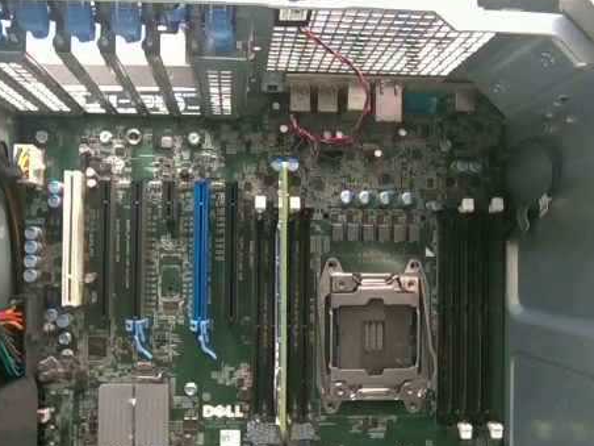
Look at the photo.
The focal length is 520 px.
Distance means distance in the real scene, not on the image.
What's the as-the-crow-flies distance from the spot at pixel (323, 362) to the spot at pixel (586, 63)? Measured point to point, the spot at pixel (323, 362) and the spot at pixel (586, 63) are 0.217 m apart.
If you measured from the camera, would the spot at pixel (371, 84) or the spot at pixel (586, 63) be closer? Checking the spot at pixel (371, 84) against the spot at pixel (586, 63), the one with less depth is the spot at pixel (586, 63).
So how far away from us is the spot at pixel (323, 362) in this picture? The image puts the spot at pixel (323, 362) at a depth of 0.337 m.
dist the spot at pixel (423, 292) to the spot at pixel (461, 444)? From the spot at pixel (423, 292) to the spot at pixel (461, 444) it is 0.106 m.
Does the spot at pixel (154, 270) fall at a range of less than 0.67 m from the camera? Yes.
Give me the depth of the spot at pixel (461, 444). The spot at pixel (461, 444) has a depth from the camera of 0.351 m.
